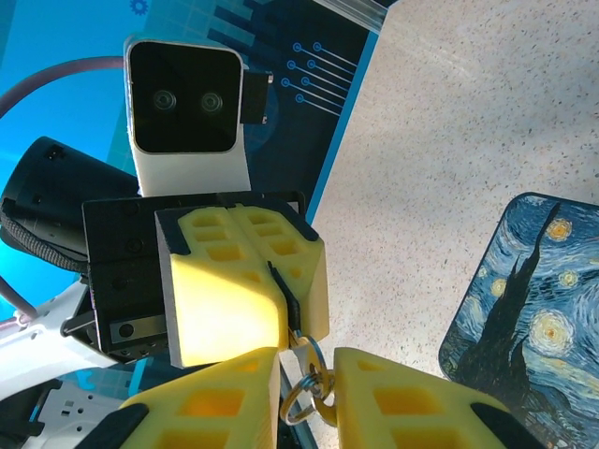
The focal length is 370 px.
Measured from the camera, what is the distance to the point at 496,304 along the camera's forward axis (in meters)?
0.219

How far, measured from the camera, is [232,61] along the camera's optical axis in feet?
0.484

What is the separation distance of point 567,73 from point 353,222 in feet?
1.089

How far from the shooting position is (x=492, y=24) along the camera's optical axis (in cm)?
40.8

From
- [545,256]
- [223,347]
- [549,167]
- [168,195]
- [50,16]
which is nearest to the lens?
[223,347]

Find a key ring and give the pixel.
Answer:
(284, 410)

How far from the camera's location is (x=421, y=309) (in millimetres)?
384

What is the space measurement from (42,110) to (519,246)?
0.755 m

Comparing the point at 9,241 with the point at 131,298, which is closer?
the point at 131,298

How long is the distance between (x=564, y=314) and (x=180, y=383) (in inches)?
7.54

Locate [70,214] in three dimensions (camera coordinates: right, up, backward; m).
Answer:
(-0.126, 0.007, -0.198)

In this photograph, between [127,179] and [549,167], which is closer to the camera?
[127,179]

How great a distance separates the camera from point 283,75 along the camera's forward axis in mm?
745

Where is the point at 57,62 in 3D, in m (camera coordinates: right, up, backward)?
(-0.427, 0.291, -0.635)

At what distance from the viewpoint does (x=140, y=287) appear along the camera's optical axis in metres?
0.154

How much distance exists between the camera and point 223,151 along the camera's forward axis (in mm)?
161

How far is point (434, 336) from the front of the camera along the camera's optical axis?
0.356 metres

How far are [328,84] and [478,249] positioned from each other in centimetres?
55.6
